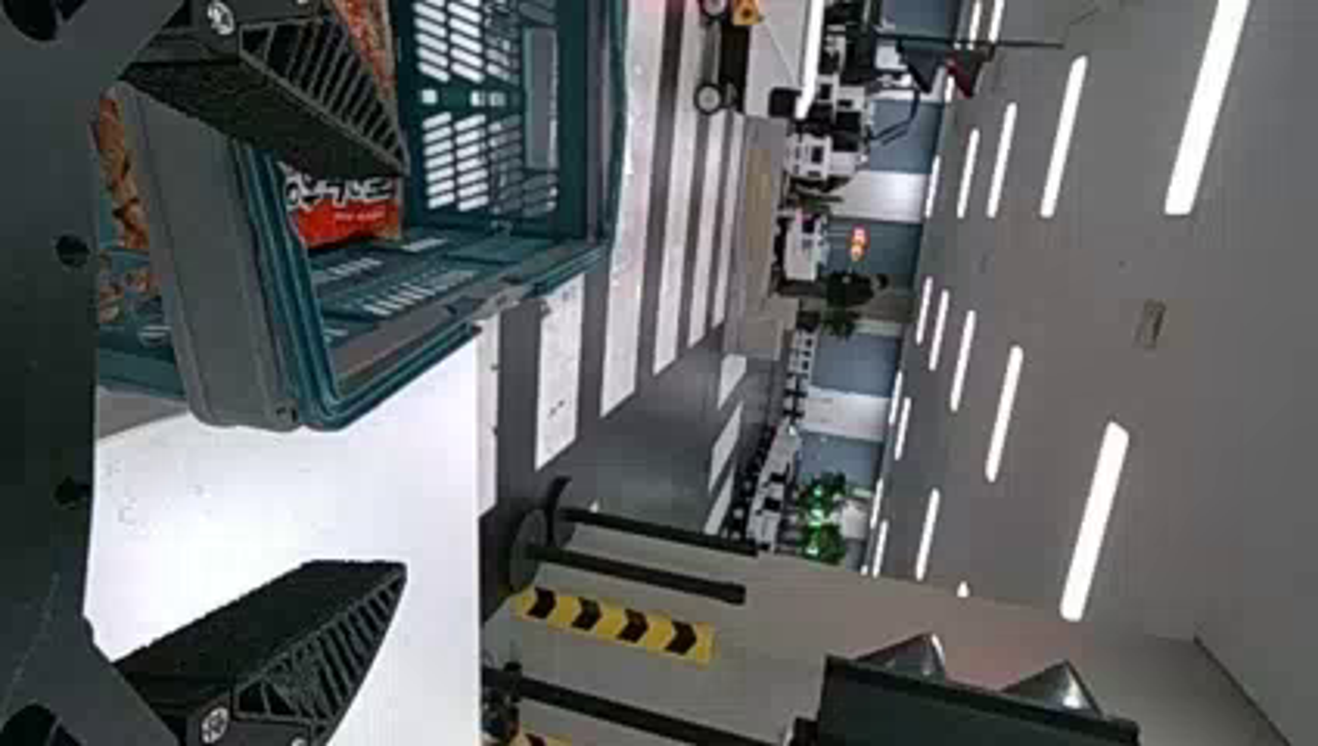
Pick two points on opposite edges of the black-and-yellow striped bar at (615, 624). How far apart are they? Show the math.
Actual span ≈ 80.1 cm
Edges: (514, 602), (714, 647)
Span in the image = √((714 − 514)² + (647 − 602)²) = 205 px
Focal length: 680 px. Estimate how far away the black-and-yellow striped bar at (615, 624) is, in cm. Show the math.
Depth = focal length × actual span / span in the image = 680 × 80.1 / 205 = 265.7 cm
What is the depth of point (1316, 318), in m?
2.374
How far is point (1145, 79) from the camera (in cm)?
414.1
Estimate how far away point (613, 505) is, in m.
3.833
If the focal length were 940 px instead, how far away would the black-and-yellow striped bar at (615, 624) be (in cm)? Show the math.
Depth = focal length × actual span / span in the image = 940 × 80.1 / 205 = 367.3 cm
